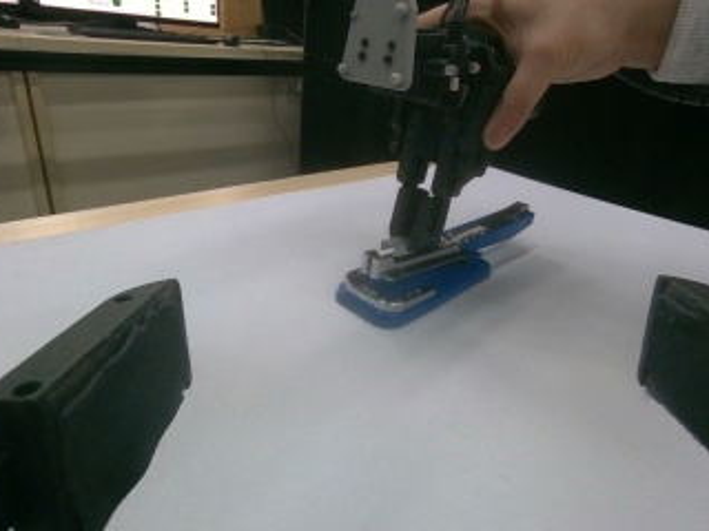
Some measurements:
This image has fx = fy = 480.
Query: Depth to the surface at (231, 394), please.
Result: 24.7 cm
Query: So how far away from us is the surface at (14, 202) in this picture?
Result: 125.1 cm
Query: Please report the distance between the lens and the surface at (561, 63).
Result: 26.6 cm
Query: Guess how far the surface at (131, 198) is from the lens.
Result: 144.6 cm
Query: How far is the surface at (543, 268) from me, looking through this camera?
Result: 41.9 cm
